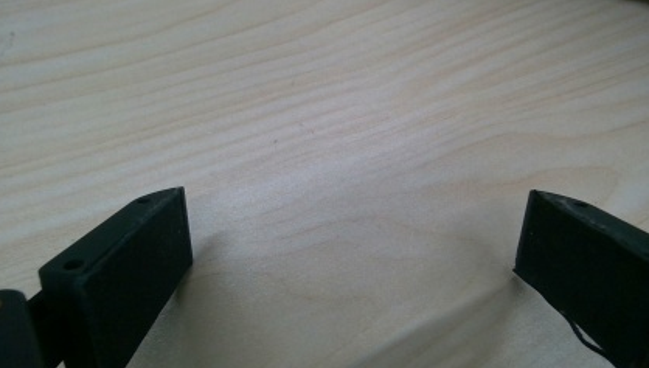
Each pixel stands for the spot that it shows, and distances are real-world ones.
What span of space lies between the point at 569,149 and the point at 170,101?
0.473ft

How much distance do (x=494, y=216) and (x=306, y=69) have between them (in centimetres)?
8.6

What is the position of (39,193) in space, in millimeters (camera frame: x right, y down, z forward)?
(-91, 3, 106)

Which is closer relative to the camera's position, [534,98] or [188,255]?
[188,255]

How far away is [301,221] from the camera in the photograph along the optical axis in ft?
0.341

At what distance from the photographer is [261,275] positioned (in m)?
0.096

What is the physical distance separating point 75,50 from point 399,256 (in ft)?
0.491

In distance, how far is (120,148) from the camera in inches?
4.52

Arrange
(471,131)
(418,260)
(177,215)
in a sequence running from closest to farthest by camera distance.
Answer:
(177,215)
(418,260)
(471,131)

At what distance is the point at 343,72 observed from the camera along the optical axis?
0.434 feet

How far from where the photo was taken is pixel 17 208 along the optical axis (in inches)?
4.10

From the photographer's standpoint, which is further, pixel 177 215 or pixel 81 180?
pixel 81 180

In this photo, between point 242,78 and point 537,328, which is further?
point 242,78

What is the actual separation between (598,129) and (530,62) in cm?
3.7

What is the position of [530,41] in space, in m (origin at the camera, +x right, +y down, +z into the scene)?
(0.088, -0.061, 0.143)

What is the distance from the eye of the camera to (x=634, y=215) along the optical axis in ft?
0.350

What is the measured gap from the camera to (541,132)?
0.121 m

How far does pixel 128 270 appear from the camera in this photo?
0.062m

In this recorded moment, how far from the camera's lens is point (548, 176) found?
0.113 meters

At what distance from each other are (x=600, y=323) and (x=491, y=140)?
0.224ft

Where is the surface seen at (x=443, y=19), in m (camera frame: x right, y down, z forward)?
(0.052, -0.073, 0.148)

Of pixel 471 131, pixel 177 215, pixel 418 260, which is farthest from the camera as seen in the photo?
pixel 471 131

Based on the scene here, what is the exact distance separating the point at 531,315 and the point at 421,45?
0.107 meters
